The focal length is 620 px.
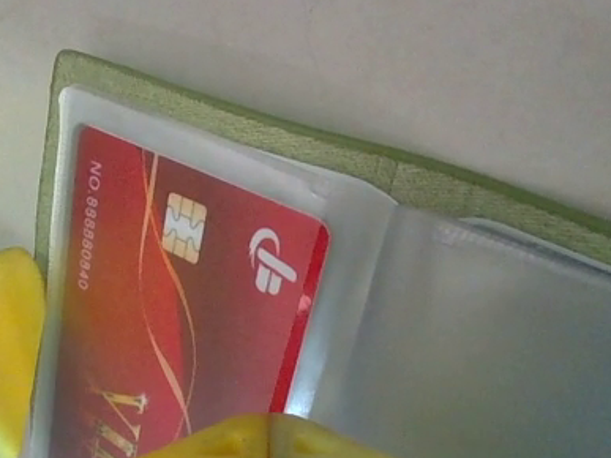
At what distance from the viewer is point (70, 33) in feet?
0.43

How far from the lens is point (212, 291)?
0.12m

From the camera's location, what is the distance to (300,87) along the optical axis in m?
0.11

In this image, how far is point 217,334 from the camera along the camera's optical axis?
0.12 meters

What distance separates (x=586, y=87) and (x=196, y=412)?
0.299 ft

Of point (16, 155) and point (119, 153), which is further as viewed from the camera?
point (16, 155)

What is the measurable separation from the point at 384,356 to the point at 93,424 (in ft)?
0.26

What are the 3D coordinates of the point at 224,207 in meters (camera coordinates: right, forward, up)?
(-0.015, 0.111, 0.004)

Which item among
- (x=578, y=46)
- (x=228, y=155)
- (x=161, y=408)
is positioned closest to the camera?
(x=578, y=46)

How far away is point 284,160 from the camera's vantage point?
0.10 meters

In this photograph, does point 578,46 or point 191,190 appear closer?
point 578,46

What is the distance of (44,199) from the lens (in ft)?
0.47

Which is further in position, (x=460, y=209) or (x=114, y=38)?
(x=114, y=38)

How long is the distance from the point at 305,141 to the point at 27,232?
0.09m

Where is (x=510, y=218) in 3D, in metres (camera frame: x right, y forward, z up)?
(0.030, 0.092, 0.002)

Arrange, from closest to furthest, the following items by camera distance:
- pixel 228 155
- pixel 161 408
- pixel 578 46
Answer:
1. pixel 578 46
2. pixel 228 155
3. pixel 161 408

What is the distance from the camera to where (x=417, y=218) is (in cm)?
9.7

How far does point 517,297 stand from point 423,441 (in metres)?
0.03

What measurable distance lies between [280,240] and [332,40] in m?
0.03

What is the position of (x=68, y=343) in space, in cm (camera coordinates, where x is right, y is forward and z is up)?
(-5.5, 14.1, -2.7)

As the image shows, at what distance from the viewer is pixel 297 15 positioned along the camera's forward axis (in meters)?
0.10

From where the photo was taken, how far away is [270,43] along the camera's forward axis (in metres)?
0.11
